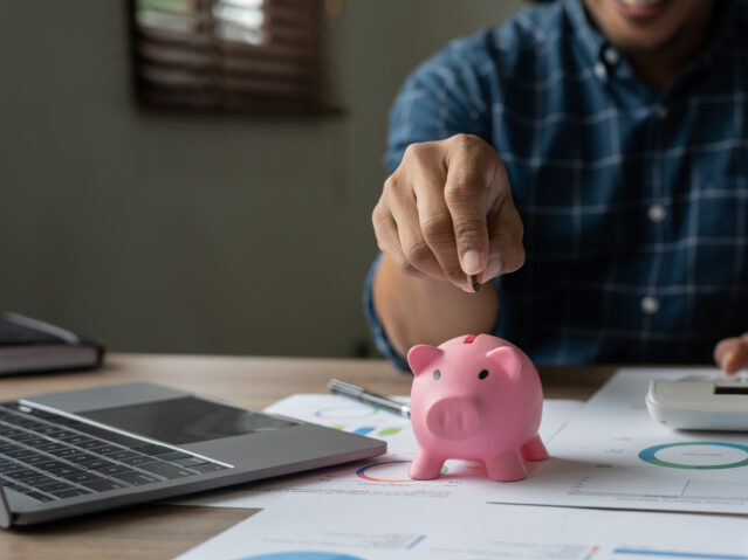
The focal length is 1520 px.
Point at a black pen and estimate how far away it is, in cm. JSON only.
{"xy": [368, 396], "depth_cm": 95.0}
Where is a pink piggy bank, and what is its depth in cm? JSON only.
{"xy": [475, 407], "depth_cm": 73.6}
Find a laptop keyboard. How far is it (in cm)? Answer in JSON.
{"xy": [75, 454], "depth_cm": 78.9}
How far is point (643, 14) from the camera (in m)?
1.251
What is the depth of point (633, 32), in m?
1.281
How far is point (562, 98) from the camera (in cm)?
132.2
